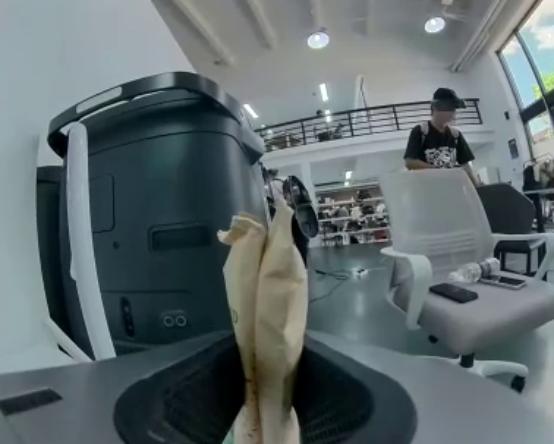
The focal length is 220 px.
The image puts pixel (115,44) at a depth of 1254 millimeters.
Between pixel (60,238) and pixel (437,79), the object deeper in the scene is pixel (437,79).
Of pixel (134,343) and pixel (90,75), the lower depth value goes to pixel (134,343).
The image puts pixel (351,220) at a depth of 5019 millimeters.
